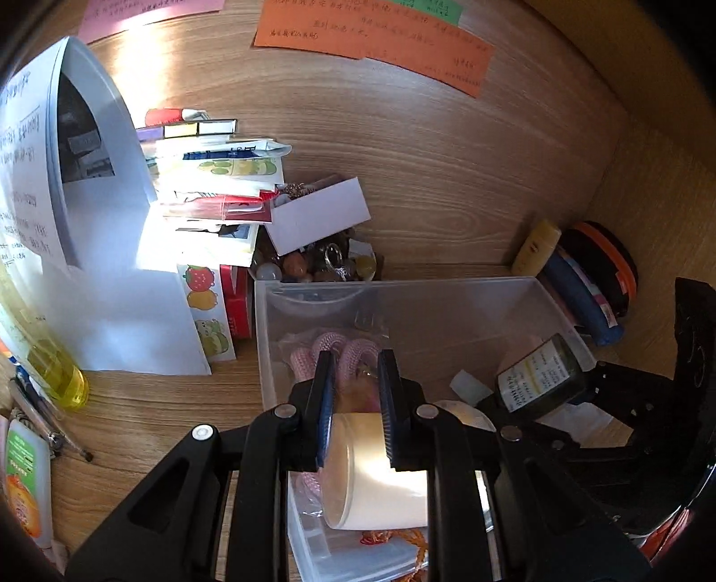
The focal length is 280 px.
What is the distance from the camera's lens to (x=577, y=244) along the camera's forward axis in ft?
1.065

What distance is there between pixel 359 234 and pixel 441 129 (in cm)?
13.9

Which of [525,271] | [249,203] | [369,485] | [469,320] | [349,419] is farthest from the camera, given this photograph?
[525,271]

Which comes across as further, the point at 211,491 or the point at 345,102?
the point at 345,102

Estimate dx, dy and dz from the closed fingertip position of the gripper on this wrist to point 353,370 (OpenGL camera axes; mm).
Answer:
(-3, -18, -47)

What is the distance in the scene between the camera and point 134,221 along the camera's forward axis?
0.288 ft

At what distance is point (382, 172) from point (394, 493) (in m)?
0.250

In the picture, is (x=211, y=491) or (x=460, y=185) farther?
(x=460, y=185)

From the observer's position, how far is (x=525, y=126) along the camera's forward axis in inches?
9.19

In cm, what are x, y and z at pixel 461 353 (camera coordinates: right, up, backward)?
(9.8, -5.9, -24.4)

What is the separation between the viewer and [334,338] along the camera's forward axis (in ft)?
0.611

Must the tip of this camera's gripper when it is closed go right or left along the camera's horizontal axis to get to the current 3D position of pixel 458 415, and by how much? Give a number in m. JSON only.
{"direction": "right", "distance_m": 0.046}

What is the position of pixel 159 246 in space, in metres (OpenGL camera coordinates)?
(-0.092, 0.021, -0.102)

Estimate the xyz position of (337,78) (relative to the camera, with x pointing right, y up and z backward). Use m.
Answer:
(-0.017, 0.171, -0.173)

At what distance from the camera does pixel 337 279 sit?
0.202m

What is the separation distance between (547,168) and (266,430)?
40.8cm

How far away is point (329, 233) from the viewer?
0.628 feet

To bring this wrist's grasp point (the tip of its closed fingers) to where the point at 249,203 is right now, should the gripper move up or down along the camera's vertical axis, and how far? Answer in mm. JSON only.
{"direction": "up", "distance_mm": 80}

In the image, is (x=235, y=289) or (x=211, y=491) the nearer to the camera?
(x=211, y=491)

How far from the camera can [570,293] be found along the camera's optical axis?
0.300 metres

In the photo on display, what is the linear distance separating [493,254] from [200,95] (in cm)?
40.7

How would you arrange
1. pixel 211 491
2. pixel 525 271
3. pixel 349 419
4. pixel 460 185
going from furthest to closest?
pixel 525 271 → pixel 460 185 → pixel 349 419 → pixel 211 491

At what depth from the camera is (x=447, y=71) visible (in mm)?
182

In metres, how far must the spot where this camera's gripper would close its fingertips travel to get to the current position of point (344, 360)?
0.049

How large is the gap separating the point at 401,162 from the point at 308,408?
0.772 feet

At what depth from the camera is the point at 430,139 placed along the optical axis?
232mm

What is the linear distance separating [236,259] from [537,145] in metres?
0.350
